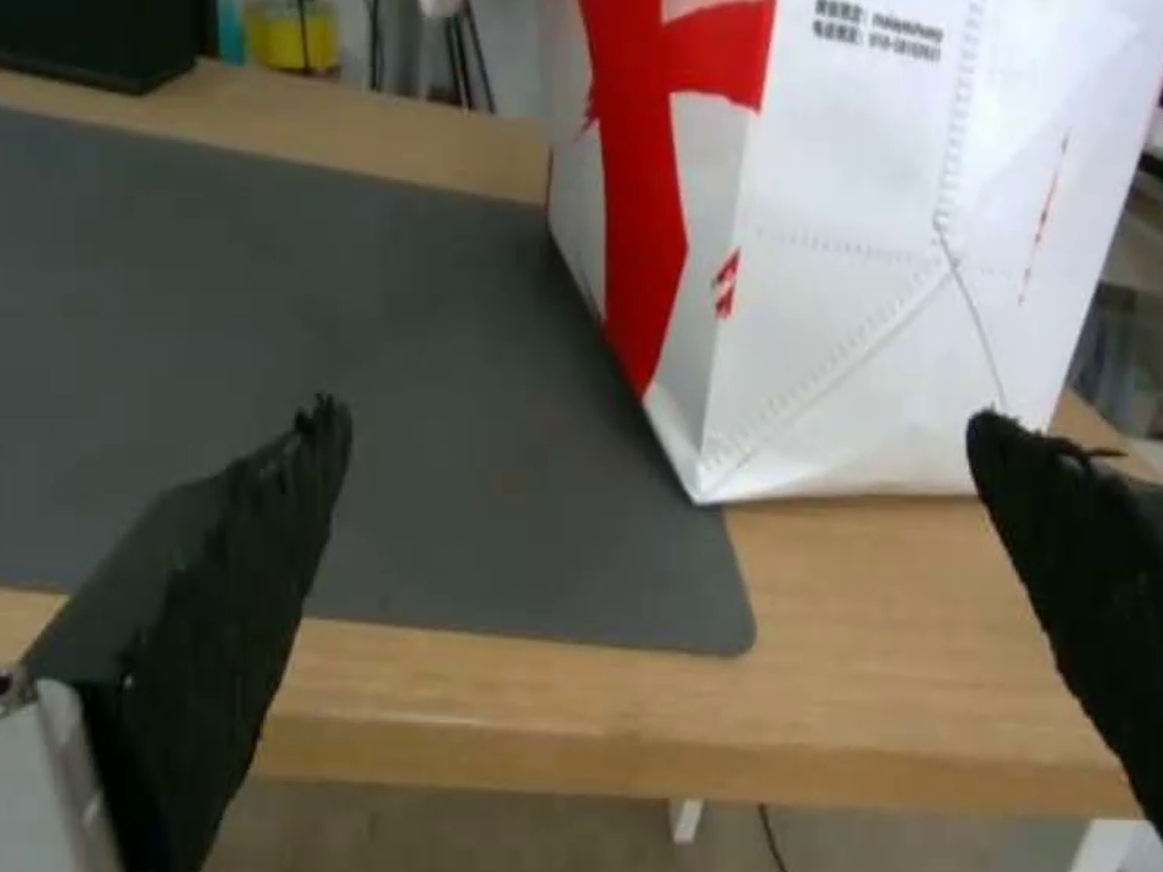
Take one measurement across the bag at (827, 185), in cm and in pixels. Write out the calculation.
Physical size ≈ 30.0 cm
Opposite edges: (549, 185), (1129, 185)
Size in pixels = 1129 − 549 = 580 px
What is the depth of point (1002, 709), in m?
0.339
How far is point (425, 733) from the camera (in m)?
0.285
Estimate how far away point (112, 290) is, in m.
0.429
